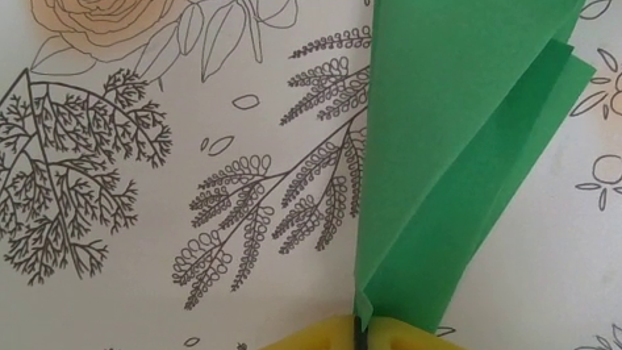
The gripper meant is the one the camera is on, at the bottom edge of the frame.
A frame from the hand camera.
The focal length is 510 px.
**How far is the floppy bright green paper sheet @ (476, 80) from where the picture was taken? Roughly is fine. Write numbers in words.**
nine centimetres

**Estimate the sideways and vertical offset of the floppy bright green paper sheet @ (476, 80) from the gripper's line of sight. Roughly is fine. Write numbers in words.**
two centimetres to the right; four centimetres up

